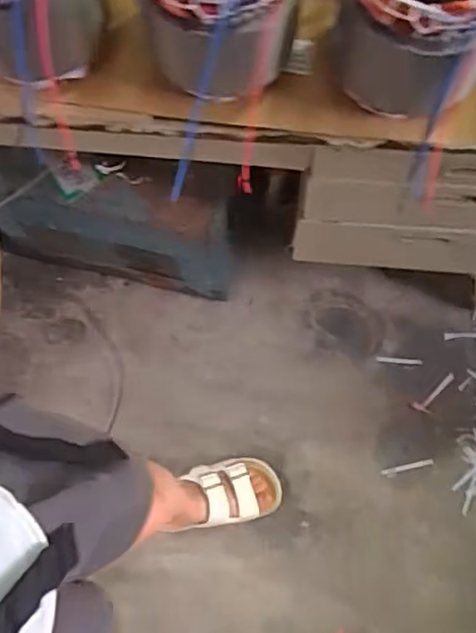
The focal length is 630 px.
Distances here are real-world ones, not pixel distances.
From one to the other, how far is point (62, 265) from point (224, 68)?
930 mm

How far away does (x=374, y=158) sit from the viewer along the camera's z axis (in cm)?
76.6

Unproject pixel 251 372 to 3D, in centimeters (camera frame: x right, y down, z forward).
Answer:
(2.9, 12.2, 141.5)

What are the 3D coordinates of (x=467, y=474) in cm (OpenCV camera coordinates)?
(48.1, 33.2, 133.9)

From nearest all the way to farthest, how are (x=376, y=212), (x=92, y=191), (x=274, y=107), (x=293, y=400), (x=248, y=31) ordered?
1. (x=248, y=31)
2. (x=274, y=107)
3. (x=376, y=212)
4. (x=92, y=191)
5. (x=293, y=400)

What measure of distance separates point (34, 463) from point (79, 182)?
64.1 centimetres

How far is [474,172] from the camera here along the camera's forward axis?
778 millimetres

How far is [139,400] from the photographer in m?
1.410

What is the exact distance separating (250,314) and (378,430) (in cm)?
37.6

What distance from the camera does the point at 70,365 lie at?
1.414m

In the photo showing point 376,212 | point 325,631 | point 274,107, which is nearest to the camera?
point 274,107

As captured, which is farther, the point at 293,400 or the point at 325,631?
the point at 293,400

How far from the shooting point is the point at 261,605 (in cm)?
126.7

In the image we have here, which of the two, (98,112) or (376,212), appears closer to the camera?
(98,112)

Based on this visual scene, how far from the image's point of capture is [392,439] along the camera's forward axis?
1350 mm

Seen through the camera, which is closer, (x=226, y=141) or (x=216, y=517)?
(x=226, y=141)

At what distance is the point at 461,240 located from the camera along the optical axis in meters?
0.999

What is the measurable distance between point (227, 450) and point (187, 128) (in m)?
0.841

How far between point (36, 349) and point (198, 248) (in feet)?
1.664

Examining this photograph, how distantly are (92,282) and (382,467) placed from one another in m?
0.758

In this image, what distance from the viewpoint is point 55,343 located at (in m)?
1.420

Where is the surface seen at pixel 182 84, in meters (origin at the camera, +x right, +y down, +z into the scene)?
(-0.058, -0.242, 0.651)

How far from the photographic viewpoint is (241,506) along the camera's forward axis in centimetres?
126.9
